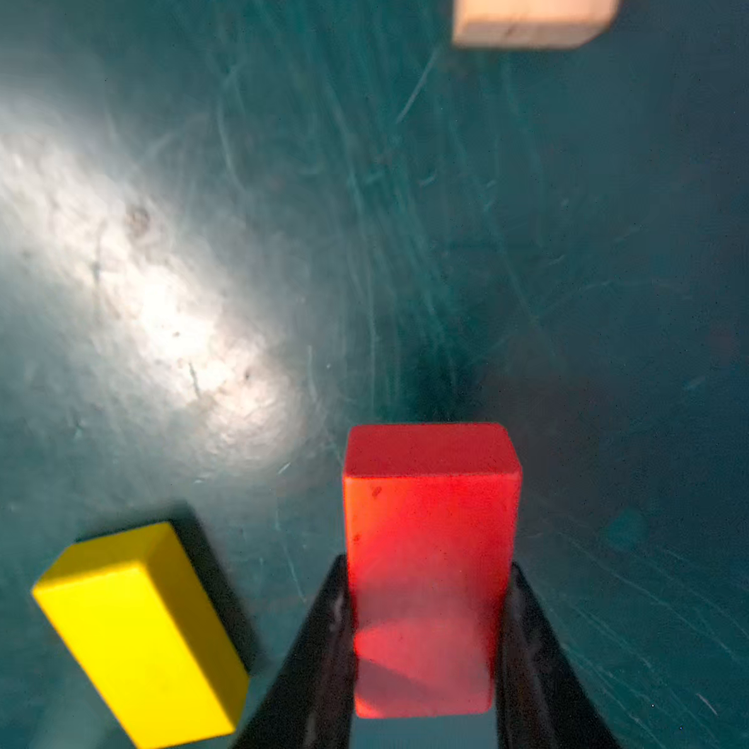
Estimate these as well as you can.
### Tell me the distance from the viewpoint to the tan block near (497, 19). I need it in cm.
Approx. 7.2 cm

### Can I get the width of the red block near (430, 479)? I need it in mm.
Approx. 29 mm

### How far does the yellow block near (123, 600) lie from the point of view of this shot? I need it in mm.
Approx. 100 mm

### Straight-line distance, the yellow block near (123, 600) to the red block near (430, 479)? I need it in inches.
Approx. 3.3 in

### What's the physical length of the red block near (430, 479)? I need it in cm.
Approx. 5.8 cm

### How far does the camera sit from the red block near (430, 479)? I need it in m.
Approx. 0.070 m

